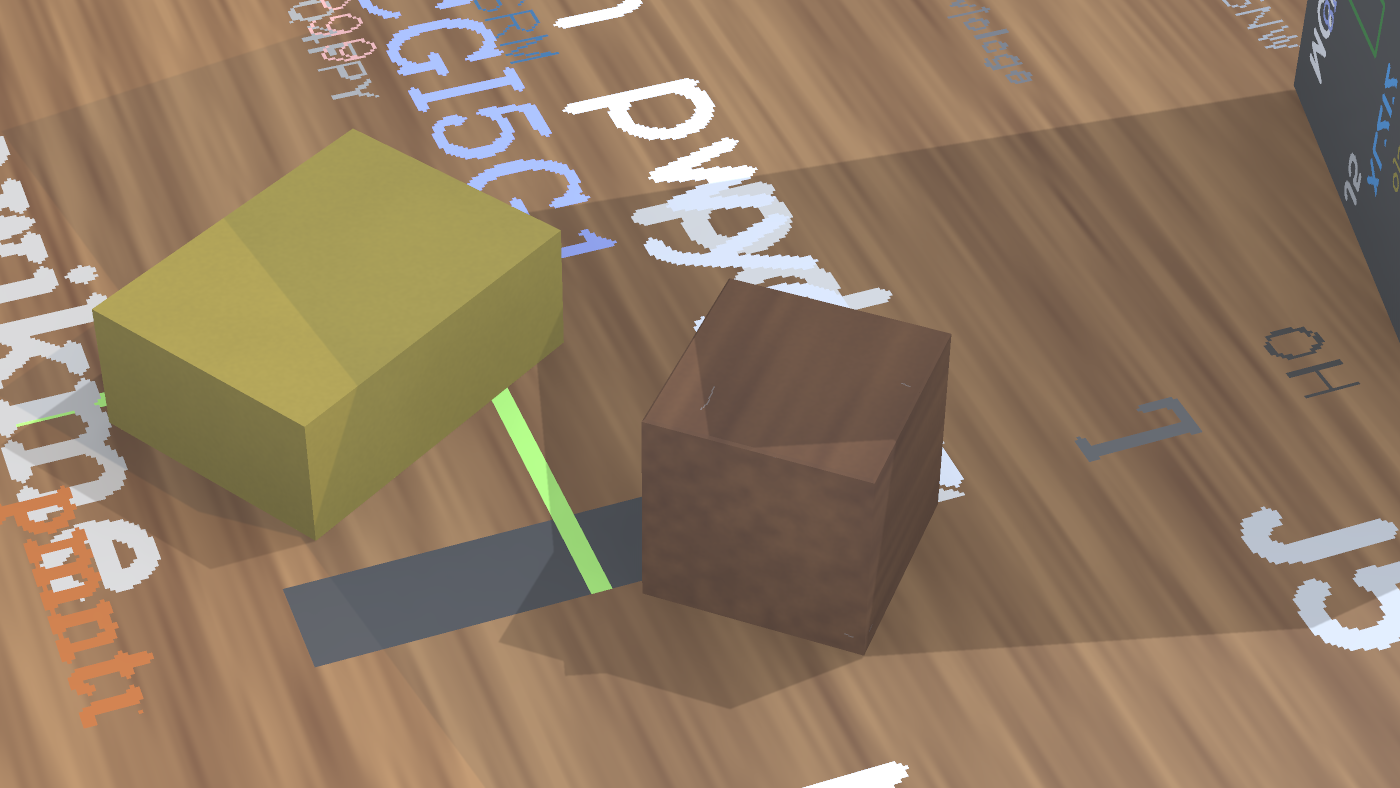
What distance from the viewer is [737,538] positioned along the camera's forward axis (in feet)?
1.303

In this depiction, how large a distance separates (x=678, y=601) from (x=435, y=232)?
6.5 centimetres

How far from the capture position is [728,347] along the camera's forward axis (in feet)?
1.316

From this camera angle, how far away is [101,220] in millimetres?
469

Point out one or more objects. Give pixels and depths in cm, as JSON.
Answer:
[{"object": "block", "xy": [331, 330], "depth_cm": 41.9}]

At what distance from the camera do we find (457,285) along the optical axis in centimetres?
42.6

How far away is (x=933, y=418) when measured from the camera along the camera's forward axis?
40.7cm

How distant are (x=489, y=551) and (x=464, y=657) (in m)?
0.020

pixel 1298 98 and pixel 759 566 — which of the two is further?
pixel 1298 98

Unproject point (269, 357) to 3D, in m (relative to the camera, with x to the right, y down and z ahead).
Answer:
(-0.057, -0.005, 0.415)

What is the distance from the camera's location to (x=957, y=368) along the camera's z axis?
44.6 centimetres

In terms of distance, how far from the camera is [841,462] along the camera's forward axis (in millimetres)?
385

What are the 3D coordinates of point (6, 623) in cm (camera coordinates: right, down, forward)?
(-8.9, 3.0, 40.6)

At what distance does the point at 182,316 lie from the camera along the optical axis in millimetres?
421

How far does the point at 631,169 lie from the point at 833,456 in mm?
107

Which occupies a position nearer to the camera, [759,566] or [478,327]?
[759,566]

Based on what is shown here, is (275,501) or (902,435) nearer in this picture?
(902,435)
